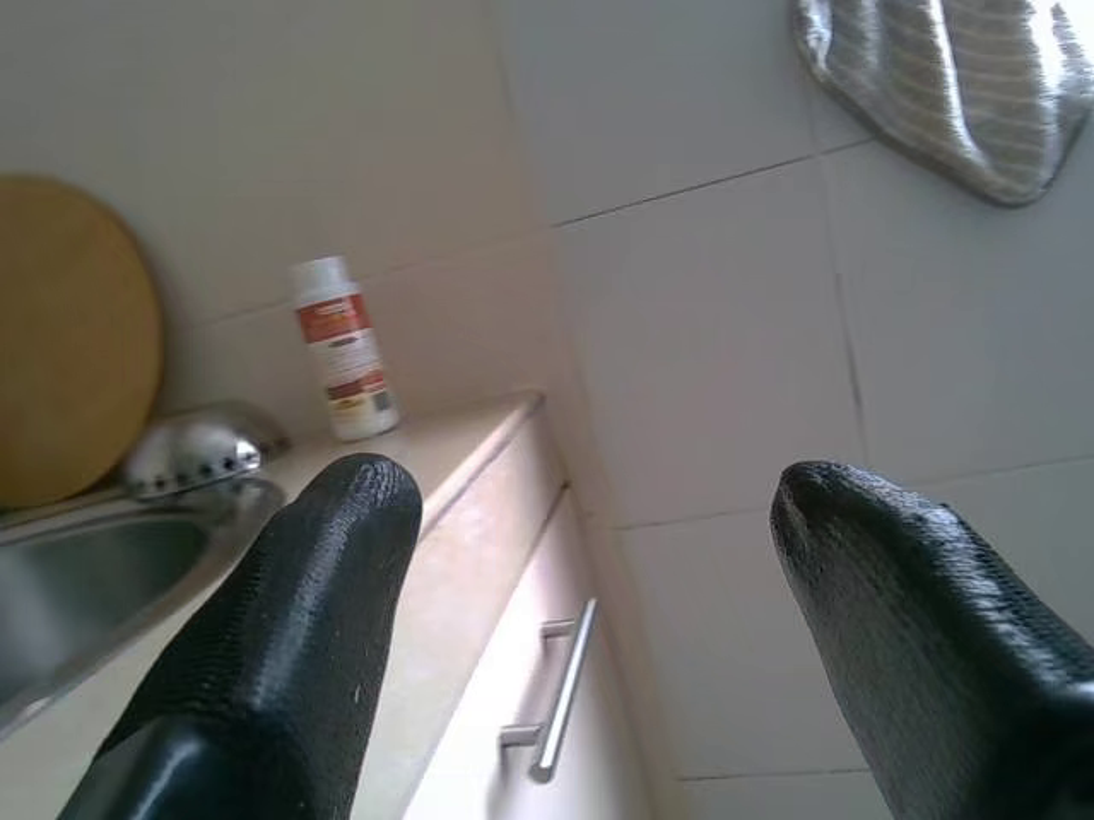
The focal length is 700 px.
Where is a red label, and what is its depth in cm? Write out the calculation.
Location: (334, 318)
Opposite edges: (300, 327), (363, 309)
Size in pixels = √((363 - 300)² + (327 - 309)²) = 66 px
Actual size ≈ 4.6 cm
Depth = focal length × actual size / size in pixels = 700 × 4.6 / 66 = 48.8 cm
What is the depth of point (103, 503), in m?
0.550
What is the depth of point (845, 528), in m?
0.081
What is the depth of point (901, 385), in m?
0.498
